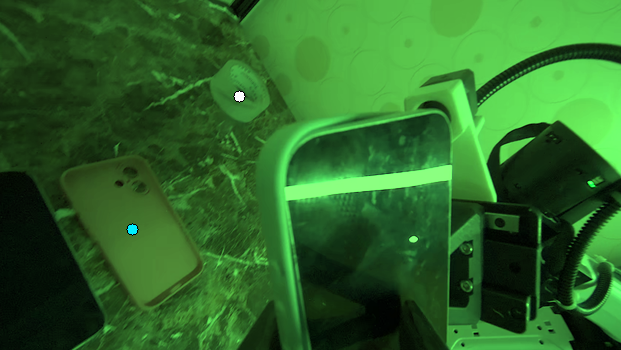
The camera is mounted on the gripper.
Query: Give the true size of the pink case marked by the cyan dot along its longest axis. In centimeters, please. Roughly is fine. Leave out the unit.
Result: 15
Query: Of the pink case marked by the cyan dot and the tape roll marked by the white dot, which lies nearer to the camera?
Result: pink case
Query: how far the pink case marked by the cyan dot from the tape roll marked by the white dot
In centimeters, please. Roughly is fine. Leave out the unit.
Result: 25
